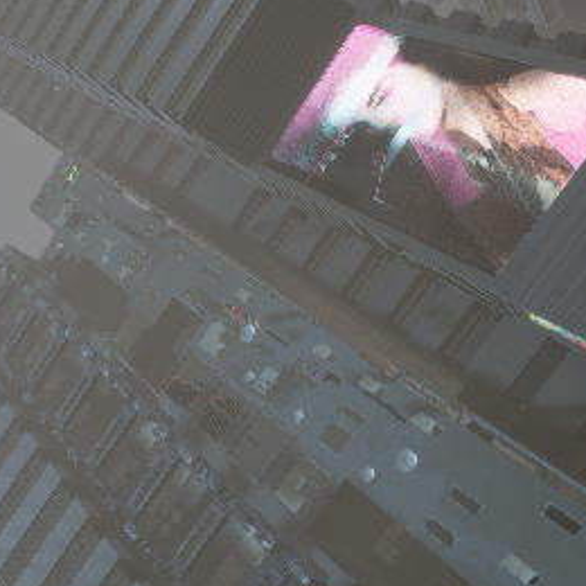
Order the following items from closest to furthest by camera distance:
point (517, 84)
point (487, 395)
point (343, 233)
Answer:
point (487, 395), point (517, 84), point (343, 233)

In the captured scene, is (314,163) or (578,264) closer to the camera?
(578,264)

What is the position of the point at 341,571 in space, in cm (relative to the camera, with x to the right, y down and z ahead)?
(186, 1129, 2851)

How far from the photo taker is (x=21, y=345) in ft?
149

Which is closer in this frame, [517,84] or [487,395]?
[487,395]

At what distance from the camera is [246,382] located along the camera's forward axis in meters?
34.6

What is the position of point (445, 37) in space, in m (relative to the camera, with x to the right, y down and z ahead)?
(6.40, -11.08, 34.98)

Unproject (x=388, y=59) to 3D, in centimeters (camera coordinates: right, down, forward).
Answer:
(524, -1348, 4599)

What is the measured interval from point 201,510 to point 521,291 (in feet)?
57.0

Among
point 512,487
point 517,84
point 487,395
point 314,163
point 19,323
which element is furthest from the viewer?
point 314,163

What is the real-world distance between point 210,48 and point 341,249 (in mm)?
12636

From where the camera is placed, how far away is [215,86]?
125 feet

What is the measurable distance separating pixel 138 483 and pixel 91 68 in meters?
25.6

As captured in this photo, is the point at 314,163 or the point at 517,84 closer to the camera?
the point at 517,84

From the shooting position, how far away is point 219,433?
34.5 m

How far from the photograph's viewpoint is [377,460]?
2973 cm

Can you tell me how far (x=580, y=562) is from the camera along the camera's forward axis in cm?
2472

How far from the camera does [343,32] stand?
127 feet

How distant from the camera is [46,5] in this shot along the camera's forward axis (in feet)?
168

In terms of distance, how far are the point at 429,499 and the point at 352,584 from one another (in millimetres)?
4576

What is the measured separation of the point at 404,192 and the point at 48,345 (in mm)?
27639

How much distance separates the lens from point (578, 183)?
2884cm

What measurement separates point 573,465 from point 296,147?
122 ft
